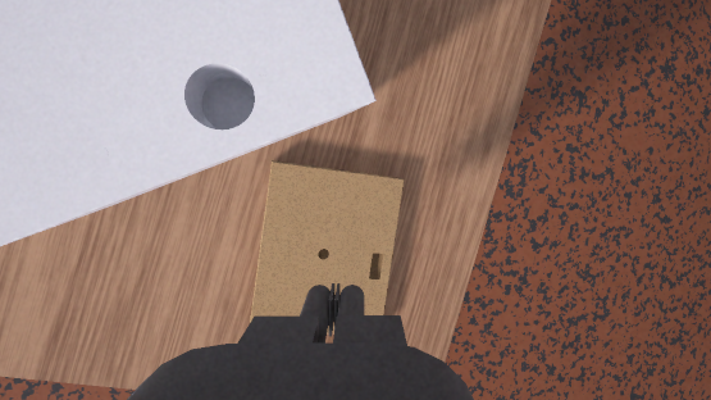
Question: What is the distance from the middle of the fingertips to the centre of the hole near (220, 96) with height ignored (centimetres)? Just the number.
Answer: 9

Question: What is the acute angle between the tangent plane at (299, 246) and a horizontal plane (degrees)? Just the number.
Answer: 0

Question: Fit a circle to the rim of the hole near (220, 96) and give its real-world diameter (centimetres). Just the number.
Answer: 2

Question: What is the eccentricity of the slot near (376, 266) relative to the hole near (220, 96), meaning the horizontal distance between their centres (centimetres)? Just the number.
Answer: 10

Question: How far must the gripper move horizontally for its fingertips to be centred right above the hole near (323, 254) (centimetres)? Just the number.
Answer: 1

